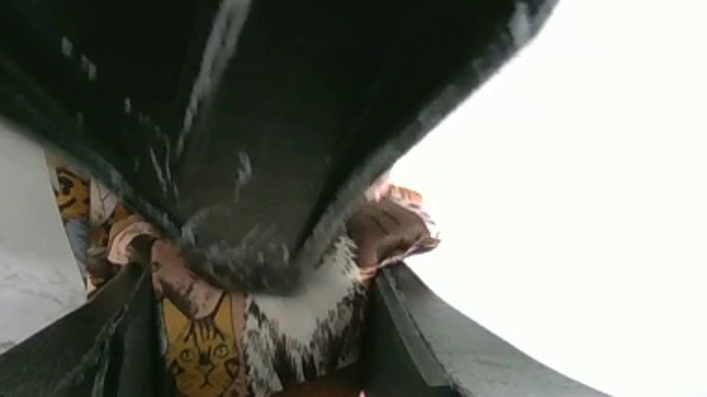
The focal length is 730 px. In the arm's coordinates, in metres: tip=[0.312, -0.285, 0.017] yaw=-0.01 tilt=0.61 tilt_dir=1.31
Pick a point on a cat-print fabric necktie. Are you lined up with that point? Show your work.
Cat-print fabric necktie: at (266, 371)
Where the gripper would land if lowered straight down: (266, 257)
Offset right in the picture ~ -0.006 m
Offset up in the picture ~ -0.005 m
Picture right, in the arm's axes = (cos(yaw), sin(yaw)) = (cos(-0.01), sin(-0.01)) = (1.000, -0.010)
Picture up, in the arm's axes = (-sin(yaw), cos(yaw)) = (0.010, 1.000)
Move = offset right * picture right + offset up * picture up = -0.006 * (1.000, -0.010) + (-0.005) * (0.010, 1.000) = (-0.006, -0.005) m
Goal = tip + move = (0.312, -0.285) + (-0.006, -0.005) = (0.306, -0.290) m
Distance to move = sqrt((-0.006)**2 + (-0.005)**2) = 0.008 m
Lined up (within 0.02 m)? 0.008 < 0.02, so yes
